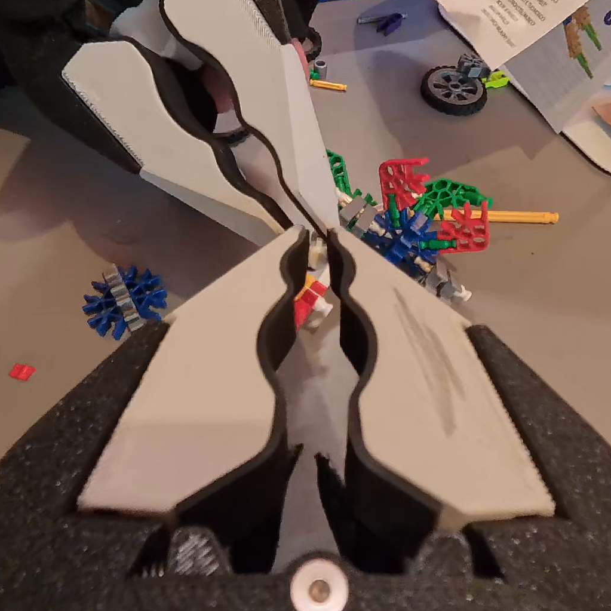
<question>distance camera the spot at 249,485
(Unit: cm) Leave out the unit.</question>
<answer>7.0</answer>
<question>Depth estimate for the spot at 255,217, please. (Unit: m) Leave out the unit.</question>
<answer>0.152</answer>
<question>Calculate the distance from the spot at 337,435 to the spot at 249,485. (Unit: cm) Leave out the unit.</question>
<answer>14.7</answer>
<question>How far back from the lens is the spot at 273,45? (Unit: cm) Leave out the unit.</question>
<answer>14.1</answer>
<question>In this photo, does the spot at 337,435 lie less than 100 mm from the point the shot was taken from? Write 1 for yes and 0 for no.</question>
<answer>0</answer>
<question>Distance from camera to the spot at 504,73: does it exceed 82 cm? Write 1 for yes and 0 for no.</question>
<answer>0</answer>
